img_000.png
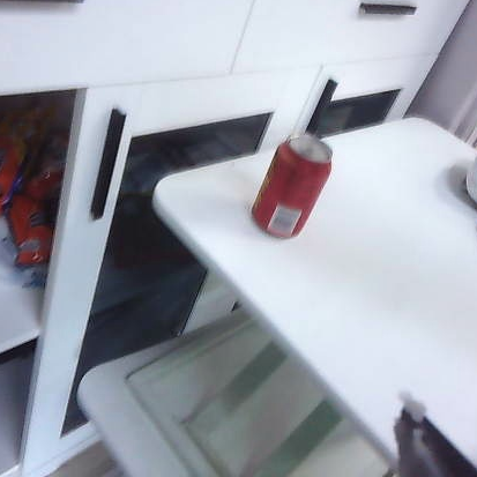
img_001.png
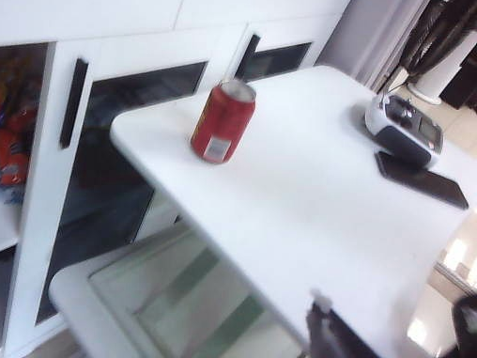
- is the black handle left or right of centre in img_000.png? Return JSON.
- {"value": "left"}
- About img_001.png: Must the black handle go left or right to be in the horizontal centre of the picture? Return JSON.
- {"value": "right"}
